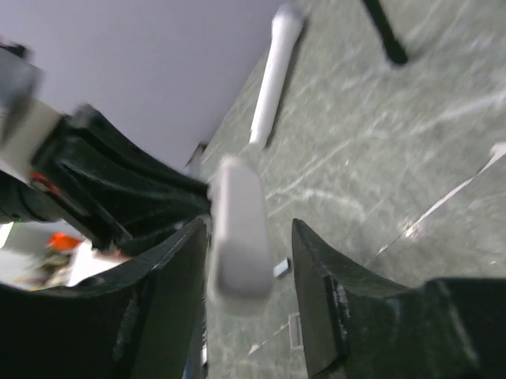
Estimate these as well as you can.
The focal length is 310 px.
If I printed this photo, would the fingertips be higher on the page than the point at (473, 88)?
No.
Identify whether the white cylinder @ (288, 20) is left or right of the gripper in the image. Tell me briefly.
The white cylinder @ (288, 20) lies to the gripper's right.
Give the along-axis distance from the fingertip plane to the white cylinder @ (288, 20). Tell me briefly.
For the fingertips to be even with the white cylinder @ (288, 20), the arm must advance 16.7in.
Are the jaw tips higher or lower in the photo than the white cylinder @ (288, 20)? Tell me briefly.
In the photo, the jaw tips appear lower than the white cylinder @ (288, 20).
